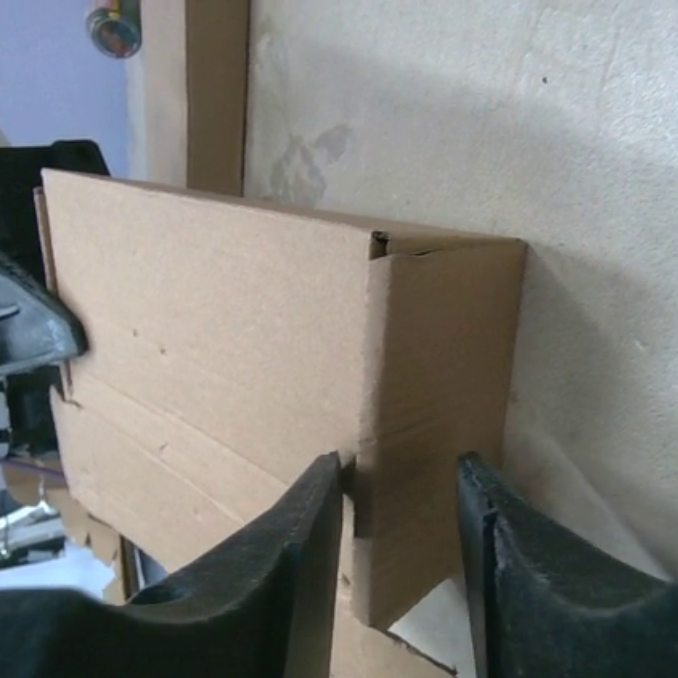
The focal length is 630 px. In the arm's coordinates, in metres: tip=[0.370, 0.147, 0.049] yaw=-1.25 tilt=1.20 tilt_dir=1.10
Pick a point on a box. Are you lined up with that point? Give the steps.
Box: pixel (267, 338)
Where the gripper would land if it went straight down: (404, 461)
Gap right in the image ≈ -0.032 m
Gap up in the image ≈ 0.028 m
Image right, in the arm's axes = (cos(yaw), sin(yaw)) = (cos(-1.25), sin(-1.25)) = (0.315, -0.949)
Image up, in the arm's axes = (-sin(yaw), cos(yaw)) = (0.949, 0.315)
Move = gap right × image right + gap up × image up = -0.032 × (0.315, -0.949) + 0.028 × (0.949, 0.315) = (0.016, 0.039) m
Target = tip + move = (0.370, 0.147) + (0.016, 0.039) = (0.386, 0.186) m
Length of the move = √(0.016² + 0.039²) = 0.042 m
Lined up (within 0.02 m)? 0.042 ≥ 0.02, so no
